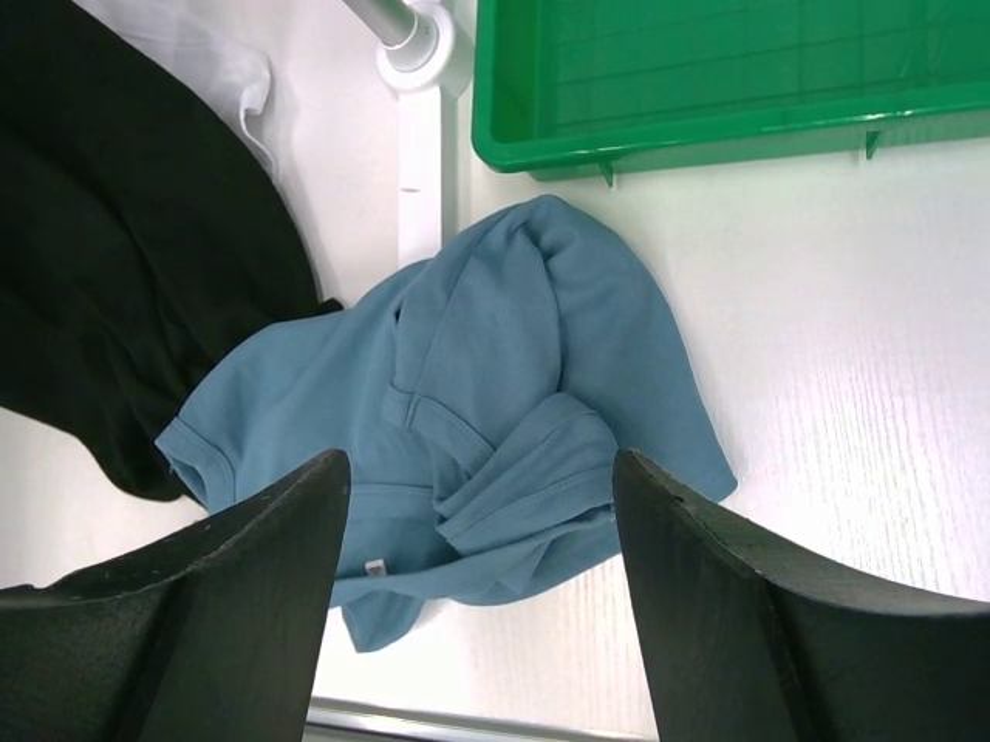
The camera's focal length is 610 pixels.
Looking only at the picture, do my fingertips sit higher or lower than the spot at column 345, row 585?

higher

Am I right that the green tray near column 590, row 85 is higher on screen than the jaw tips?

yes

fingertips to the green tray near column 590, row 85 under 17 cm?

no

